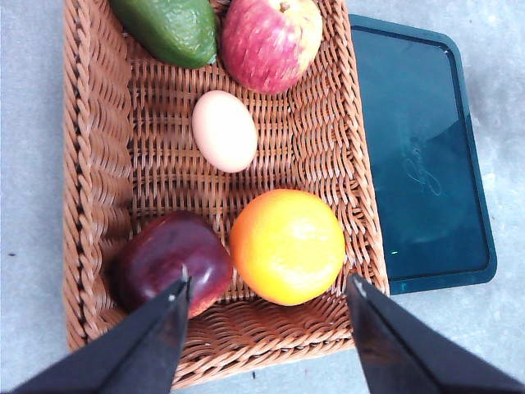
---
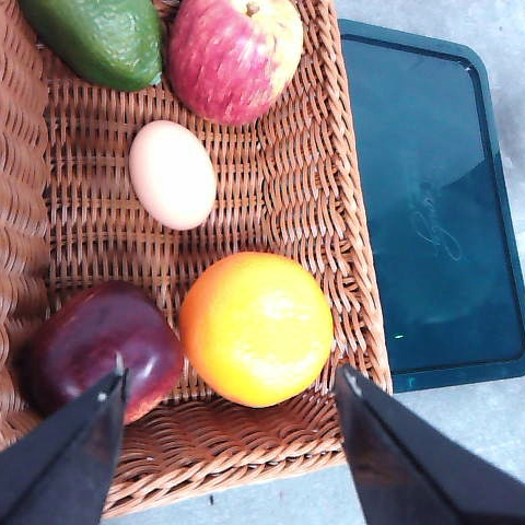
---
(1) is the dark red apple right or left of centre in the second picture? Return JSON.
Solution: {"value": "left"}
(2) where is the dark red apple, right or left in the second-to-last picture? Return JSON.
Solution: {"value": "left"}
